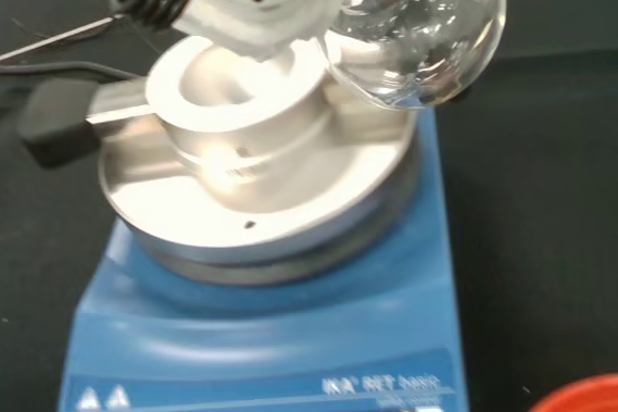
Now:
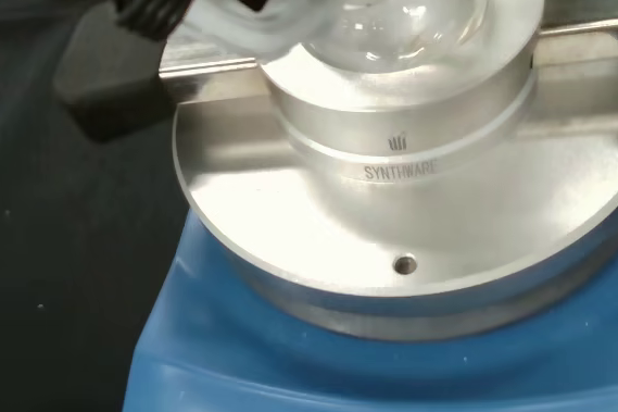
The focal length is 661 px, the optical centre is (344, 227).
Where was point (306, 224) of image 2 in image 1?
[190, 209]
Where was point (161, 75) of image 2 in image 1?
[90, 121]
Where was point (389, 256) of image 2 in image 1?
[241, 222]
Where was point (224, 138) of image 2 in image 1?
[135, 162]
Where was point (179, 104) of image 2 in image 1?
[103, 141]
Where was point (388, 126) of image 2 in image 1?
[235, 139]
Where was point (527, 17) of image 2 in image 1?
[318, 72]
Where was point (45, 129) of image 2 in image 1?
[4, 190]
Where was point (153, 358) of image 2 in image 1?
[92, 313]
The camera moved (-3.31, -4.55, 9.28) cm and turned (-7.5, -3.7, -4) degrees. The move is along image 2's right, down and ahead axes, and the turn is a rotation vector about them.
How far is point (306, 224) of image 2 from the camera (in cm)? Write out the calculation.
Match in image 1: (190, 209)
Lens distortion: small
Without the rotation = (190, 209) rotated by (7.5, 3.7, 4) degrees = (237, 113)
Shift in y = 113 - 224 = -111 px
Pixels from centre = 113 - 227 = -114 px
Depth = (focal length · move down - pixels from centre · move ahead) / shift = (661 · (-4.55) - (-114) · 9.28) / (-111) = (-3007.55 - (-1057.92)) / (-111) = -1949.63 / (-111) = 17.6 cm
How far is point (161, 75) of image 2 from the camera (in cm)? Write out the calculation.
Match in image 1: (90, 121)
Lens distortion: small
Without the rotation = (90, 121) rotated by (7.5, 3.7, 4) degrees = (142, 17)
Shift in y = 17 - 75 = -58 px
Pixels from centre = 17 - 227 = -210 px
Depth = (focal length · move down - pixels from centre · move ahead) / shift = (661 · (-4.55) - (-210) · 9.28) / (-58) = (-3007.55 - (-1948.8)) / (-58) = -1058.75 / (-58) = 18.3 cm
